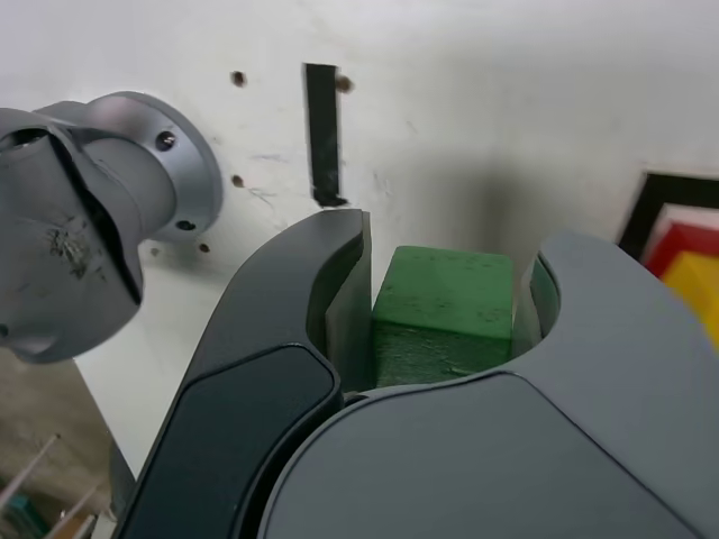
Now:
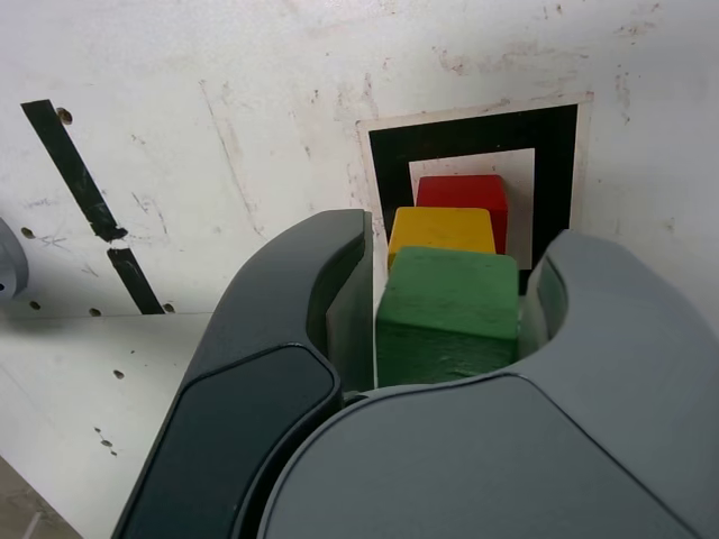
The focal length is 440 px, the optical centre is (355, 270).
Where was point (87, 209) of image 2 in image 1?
[316, 173]
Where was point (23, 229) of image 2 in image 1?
[234, 177]
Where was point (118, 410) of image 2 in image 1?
hidden
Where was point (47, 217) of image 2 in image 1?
[269, 171]
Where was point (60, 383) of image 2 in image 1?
[187, 322]
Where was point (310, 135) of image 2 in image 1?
[587, 163]
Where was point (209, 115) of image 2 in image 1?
[498, 121]
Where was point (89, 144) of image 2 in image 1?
[355, 116]
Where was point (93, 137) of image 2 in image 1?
[364, 111]
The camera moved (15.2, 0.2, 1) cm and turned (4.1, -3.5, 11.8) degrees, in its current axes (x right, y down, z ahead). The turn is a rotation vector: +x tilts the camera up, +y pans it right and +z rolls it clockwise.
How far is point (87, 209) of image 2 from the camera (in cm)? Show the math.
In image 1: (316, 173)
Lens distortion: small
With the camera's turn undone = (316, 173) rotated by (-4.1, 3.5, -11.8) degrees = (328, 213)
Disparity in x = 328 - 87 = 241 px
Pixels from centre = 328 - 355 = -27 px
Depth = (focal length × move right - pixels from centre × move ahead) / disparity = (440 × 15.2 - (-27) × 1) / 241 = (6688 - (-27)) / 241 = 6715 / 241 = 27.9 cm
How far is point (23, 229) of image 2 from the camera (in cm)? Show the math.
In image 1: (234, 177)
Lens distortion: small
With the camera's turn undone = (234, 177) rotated by (-4.1, 3.5, -11.8) degrees = (251, 234)
Disparity in x = 251 - 23 = 228 px
Pixels from centre = 251 - 355 = -104 px
Depth = (focal length × move right - pixels from centre × move ahead) / disparity = (440 × 15.2 - (-104) × 1) / 228 = (6688 - (-104)) / 228 = 6792 / 228 = 29.8 cm
